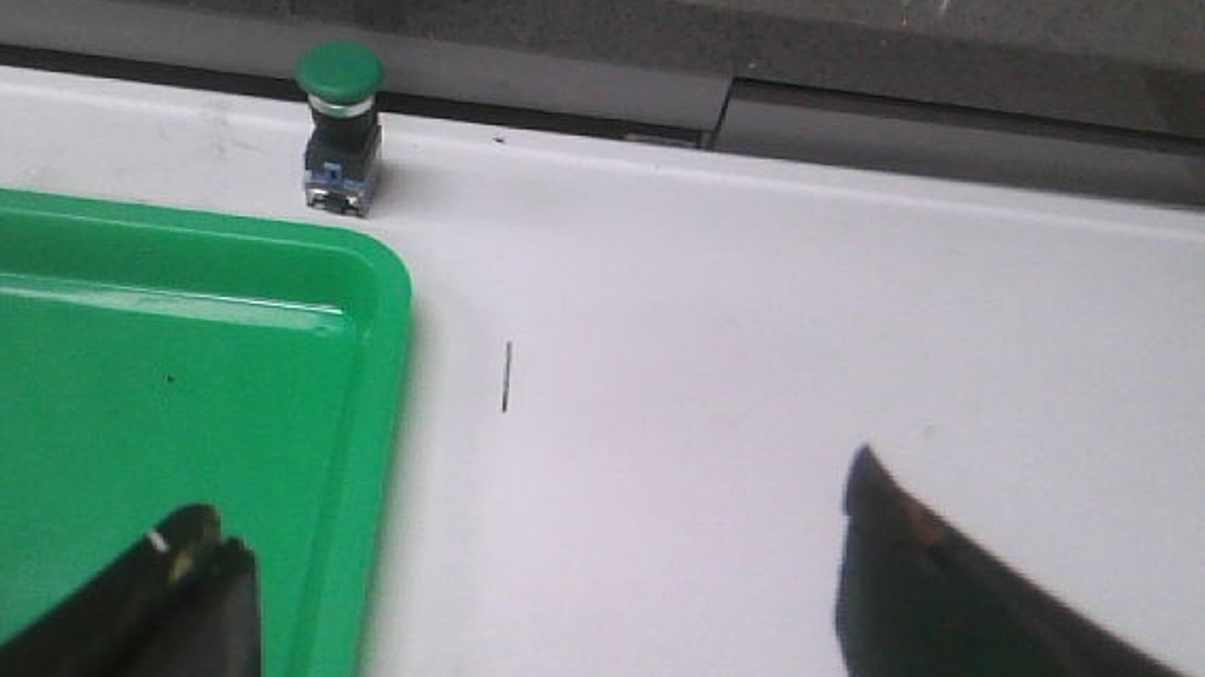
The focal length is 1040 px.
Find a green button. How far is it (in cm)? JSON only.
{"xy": [340, 73], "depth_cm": 46.6}
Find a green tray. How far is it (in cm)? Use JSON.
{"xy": [75, 366], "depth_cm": 43.3}
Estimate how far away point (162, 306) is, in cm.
46.0
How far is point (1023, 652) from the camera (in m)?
0.079
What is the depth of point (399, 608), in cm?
38.5
